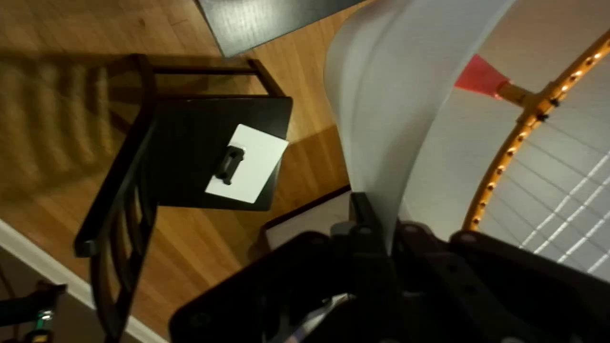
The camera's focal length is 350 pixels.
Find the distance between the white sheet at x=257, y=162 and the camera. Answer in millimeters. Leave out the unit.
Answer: 1290
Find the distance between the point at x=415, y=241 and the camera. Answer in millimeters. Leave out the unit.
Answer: 121
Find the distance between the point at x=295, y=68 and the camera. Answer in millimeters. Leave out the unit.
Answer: 1617
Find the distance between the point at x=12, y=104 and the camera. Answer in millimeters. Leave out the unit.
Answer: 1304
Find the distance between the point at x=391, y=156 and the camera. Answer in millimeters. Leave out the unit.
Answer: 137
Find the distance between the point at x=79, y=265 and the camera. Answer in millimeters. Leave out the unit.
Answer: 1834
